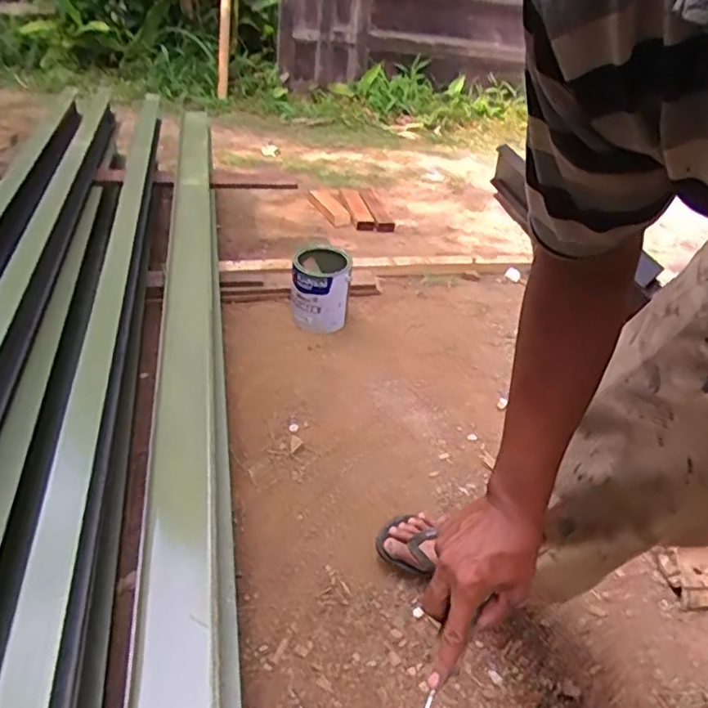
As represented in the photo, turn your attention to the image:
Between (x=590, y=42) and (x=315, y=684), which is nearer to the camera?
(x=590, y=42)

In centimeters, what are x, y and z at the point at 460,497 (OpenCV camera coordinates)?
(22.4, 30.2, 127.3)

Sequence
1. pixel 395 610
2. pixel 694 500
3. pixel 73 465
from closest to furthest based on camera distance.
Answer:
pixel 694 500, pixel 395 610, pixel 73 465

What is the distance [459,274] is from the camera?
83.48 inches

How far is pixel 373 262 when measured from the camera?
82.85 inches

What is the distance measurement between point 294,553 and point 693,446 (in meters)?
0.769

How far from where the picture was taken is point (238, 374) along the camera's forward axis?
60.50 inches

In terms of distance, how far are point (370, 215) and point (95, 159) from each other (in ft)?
3.465

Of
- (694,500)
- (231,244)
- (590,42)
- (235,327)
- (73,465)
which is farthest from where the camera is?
(231,244)

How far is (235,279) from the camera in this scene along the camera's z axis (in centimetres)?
186.8

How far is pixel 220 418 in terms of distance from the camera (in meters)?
1.097

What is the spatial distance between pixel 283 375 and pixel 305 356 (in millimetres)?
107

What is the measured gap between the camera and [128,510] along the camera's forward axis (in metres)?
1.180

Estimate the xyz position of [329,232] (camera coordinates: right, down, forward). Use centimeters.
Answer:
(-9.6, -48.1, 240.0)

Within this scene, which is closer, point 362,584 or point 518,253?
point 362,584

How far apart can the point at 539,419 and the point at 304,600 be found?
691mm

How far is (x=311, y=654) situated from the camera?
0.972 meters

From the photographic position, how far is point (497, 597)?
1.805ft

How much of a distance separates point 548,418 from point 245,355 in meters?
1.164

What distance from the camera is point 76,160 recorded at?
2019mm

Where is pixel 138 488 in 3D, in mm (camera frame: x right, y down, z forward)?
(-439, 274, 1233)

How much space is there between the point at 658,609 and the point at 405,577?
0.470m

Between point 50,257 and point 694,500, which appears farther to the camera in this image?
point 50,257
